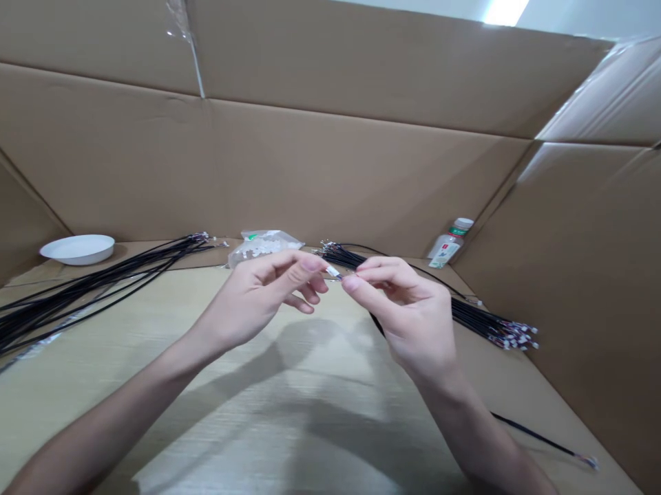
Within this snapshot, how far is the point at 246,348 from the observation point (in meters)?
0.36

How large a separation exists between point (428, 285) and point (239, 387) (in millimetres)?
337

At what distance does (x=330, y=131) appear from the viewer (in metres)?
0.48

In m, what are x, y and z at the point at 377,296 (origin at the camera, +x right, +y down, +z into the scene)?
(0.034, 0.048, 0.161)

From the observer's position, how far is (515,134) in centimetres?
49.4

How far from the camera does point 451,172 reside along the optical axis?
1.781 feet

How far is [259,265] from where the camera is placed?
0.17 metres

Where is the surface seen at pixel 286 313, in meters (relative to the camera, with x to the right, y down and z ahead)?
(-0.092, 0.182, 0.438)

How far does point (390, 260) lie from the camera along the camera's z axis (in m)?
0.20

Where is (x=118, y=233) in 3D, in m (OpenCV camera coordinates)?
(-0.598, -0.051, 0.589)

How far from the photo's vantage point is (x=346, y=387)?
0.32m

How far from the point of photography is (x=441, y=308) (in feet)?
0.55

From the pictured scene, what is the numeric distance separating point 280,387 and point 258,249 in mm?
440

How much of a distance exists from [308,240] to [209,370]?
0.50m

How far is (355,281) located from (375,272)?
2.0 centimetres

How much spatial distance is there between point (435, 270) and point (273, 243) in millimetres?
505

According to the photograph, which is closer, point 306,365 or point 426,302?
point 426,302

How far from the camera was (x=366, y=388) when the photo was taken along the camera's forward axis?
12.75 inches

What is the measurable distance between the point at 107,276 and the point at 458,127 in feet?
2.82
